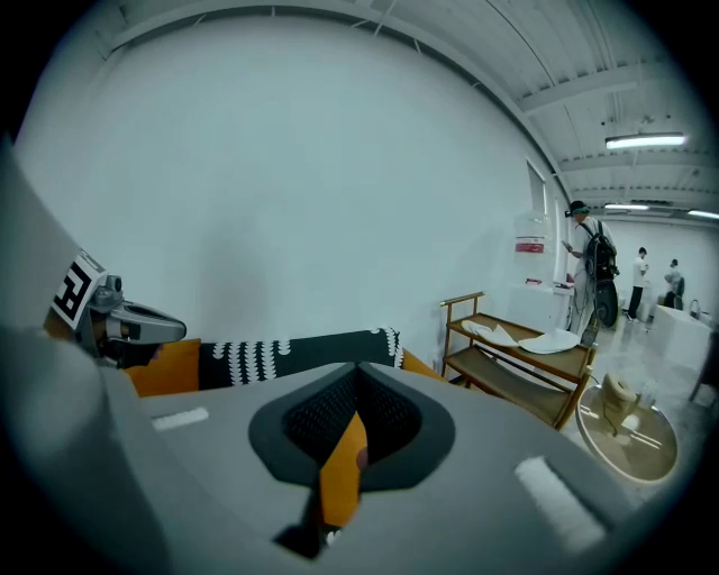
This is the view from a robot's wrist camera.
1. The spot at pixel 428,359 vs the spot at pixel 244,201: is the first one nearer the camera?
No
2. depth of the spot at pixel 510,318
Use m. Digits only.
1.040
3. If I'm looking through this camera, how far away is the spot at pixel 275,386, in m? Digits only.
0.070
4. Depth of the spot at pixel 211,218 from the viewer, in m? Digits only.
0.497
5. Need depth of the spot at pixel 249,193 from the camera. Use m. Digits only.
0.535
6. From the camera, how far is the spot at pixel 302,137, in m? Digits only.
0.563
